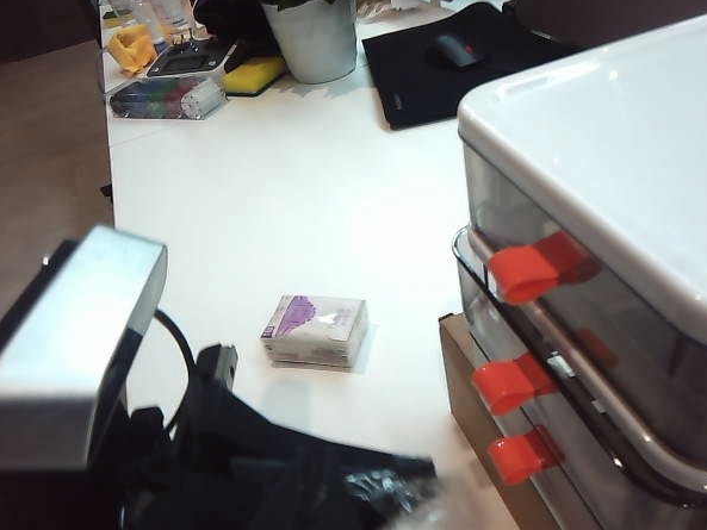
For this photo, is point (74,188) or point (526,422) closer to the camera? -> Point (526,422).
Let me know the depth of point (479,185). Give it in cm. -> 18.3 centimeters.
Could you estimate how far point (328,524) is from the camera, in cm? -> 8.0 centimeters.
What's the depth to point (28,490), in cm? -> 13.1 centimeters.
